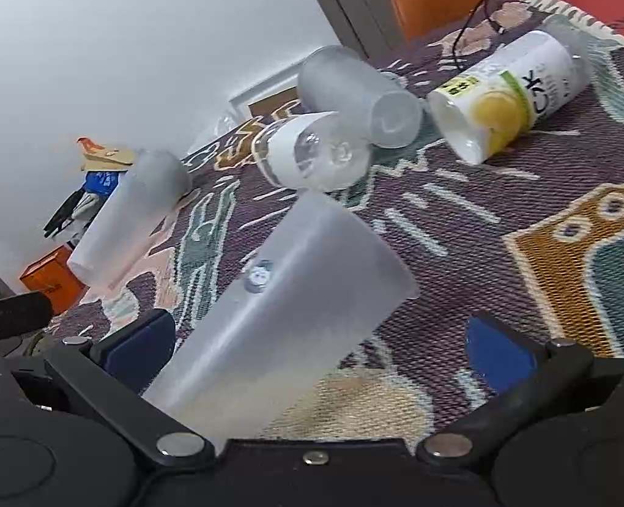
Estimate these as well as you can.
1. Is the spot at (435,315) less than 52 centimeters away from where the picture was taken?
yes
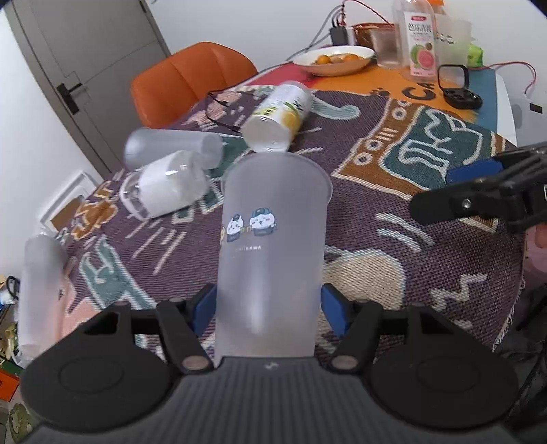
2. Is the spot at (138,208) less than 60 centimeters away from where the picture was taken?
yes
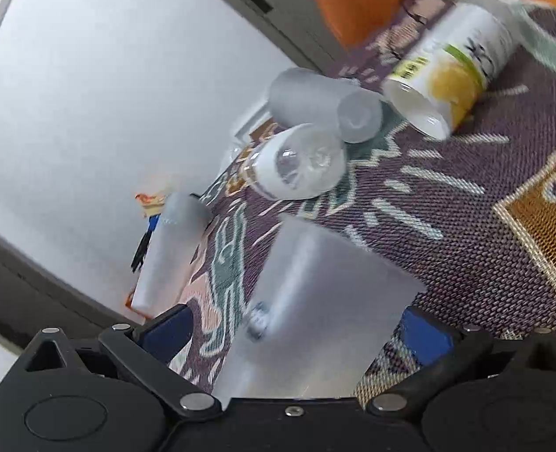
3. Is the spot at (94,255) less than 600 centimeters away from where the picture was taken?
yes
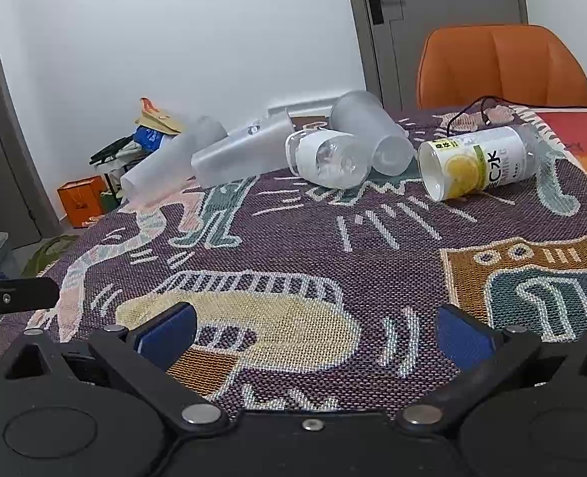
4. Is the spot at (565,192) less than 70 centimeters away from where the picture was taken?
yes
